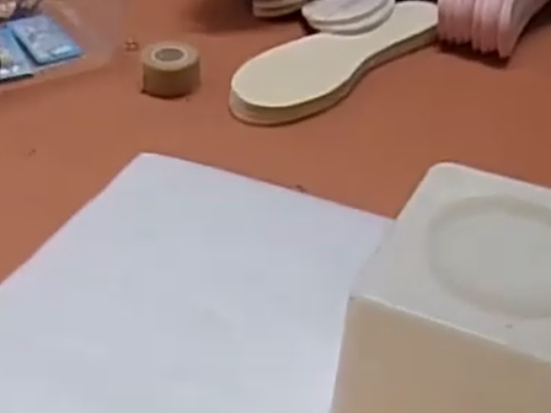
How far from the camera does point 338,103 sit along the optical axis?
677mm

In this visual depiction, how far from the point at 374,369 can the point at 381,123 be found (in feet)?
1.063

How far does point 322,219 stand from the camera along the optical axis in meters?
0.545

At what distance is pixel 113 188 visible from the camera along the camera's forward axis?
57.7cm

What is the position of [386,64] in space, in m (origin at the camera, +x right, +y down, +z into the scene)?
(0.085, -0.111, 0.715)

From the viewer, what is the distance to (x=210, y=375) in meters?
0.452

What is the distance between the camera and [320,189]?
2.013 ft

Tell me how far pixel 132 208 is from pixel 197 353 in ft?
0.438

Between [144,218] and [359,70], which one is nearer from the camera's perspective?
[144,218]

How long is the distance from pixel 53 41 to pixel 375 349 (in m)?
0.516

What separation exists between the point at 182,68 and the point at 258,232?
0.671ft

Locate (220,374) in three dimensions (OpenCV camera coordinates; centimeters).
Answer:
(-2.9, 8.7, 45.2)

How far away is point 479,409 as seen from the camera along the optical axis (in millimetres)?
340

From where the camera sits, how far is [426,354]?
1.128ft

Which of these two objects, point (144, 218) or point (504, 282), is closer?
point (504, 282)

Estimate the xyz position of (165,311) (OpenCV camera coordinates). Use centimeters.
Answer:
(-6.2, 5.9, 48.8)

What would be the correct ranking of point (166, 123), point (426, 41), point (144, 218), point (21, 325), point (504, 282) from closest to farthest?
point (504, 282) → point (21, 325) → point (144, 218) → point (166, 123) → point (426, 41)

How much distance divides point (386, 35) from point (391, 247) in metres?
0.424

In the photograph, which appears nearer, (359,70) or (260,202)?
(260,202)

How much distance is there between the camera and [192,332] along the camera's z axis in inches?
18.74

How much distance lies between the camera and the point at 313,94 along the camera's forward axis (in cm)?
68.8

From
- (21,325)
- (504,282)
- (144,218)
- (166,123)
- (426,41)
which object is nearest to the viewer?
(504,282)

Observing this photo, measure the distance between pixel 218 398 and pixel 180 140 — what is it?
26.5 cm
